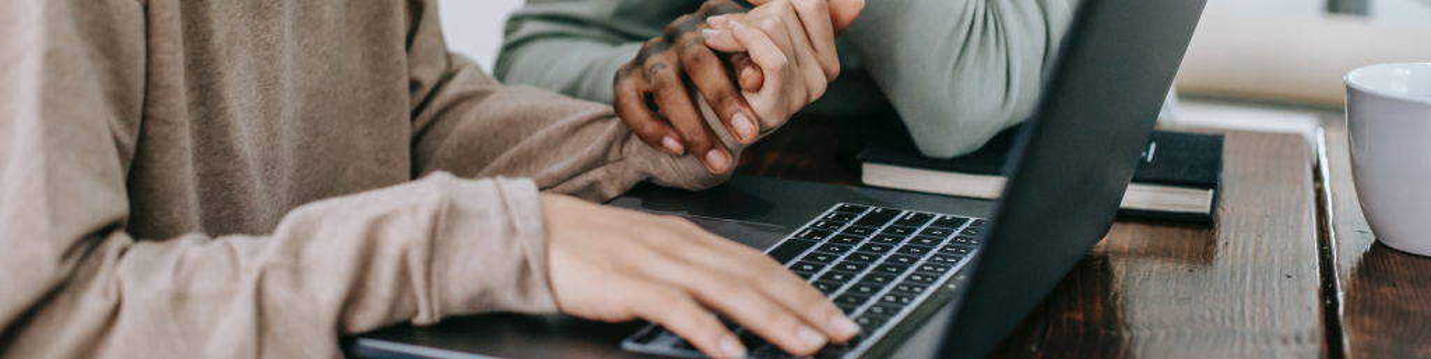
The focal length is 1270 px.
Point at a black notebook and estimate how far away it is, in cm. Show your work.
Pixel: (980, 173)
Edge pixels: (862, 165), (1217, 176)
Size in the image = √((1217 − 862)² + (176 − 165)²) = 355 px
Physical size ≈ 19.0 cm
Depth = focal length × physical size / size in the image = 1270 × 19.0 / 355 = 68.0 cm
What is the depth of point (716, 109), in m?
0.641
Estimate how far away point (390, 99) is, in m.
0.733
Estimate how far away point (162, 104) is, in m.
0.515
